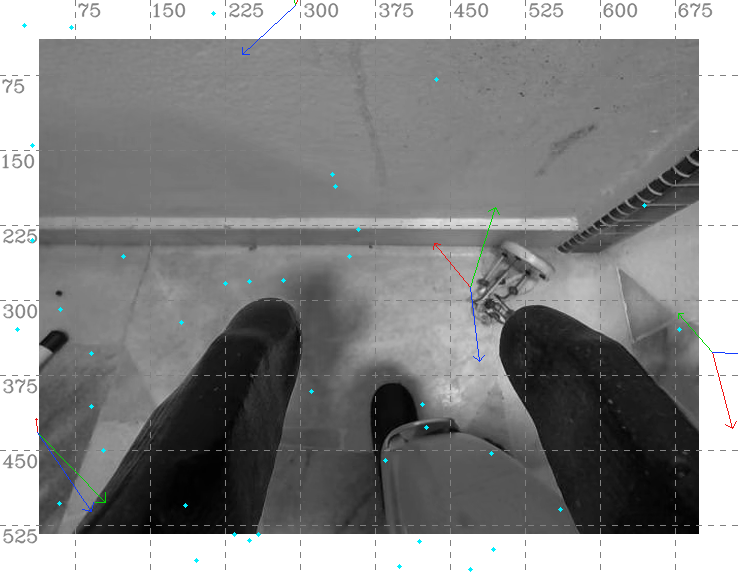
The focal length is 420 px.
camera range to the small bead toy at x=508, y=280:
664 millimeters
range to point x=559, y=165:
416 millimeters
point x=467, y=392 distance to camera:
642 millimeters
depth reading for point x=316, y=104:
328 millimeters
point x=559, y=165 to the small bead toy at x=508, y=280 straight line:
274 millimeters
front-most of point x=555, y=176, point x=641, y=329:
Point x=555, y=176
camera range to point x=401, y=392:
634 millimeters
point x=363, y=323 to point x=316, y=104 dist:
400 millimeters
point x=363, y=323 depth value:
672 millimeters
